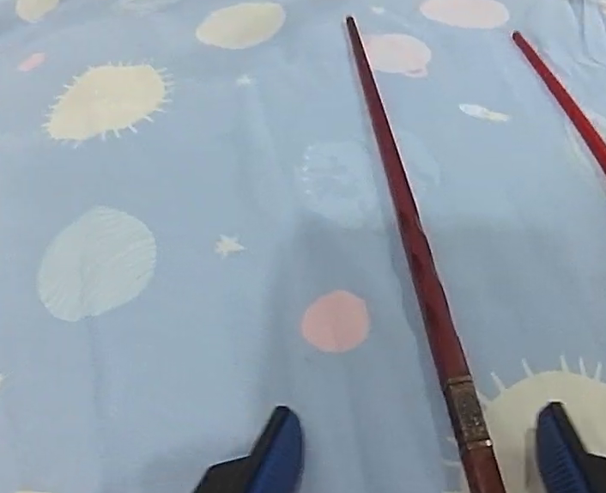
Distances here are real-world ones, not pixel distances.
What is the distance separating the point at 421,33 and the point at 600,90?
0.094 m

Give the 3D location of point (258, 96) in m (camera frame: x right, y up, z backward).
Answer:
(-0.021, 0.065, -0.224)

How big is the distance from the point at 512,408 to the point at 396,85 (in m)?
0.147

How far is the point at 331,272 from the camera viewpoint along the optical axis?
161 millimetres

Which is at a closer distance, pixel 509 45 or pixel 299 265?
pixel 299 265

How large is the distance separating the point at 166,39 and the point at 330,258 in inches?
7.06

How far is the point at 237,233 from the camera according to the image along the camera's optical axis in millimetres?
176

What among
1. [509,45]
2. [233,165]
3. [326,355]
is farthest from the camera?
[509,45]

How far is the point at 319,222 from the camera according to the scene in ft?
0.571

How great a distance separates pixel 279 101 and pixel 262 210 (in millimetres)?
63

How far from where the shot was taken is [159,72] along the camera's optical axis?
0.247 m

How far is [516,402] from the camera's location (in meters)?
0.127

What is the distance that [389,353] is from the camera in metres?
0.142

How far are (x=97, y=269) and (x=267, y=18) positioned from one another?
171 mm

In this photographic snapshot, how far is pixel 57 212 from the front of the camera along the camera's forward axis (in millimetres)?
192

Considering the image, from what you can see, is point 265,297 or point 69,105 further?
point 69,105

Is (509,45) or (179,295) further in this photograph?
(509,45)

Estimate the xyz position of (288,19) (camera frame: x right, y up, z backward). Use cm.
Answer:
(-1.2, 12.2, -26.8)

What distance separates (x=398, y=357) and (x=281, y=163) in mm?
88

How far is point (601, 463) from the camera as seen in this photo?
8.2 cm

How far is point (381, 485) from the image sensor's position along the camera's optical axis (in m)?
0.119

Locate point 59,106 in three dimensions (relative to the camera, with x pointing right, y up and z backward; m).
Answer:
(-0.125, 0.070, -0.240)

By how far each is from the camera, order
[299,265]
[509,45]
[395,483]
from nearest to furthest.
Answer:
[395,483] → [299,265] → [509,45]
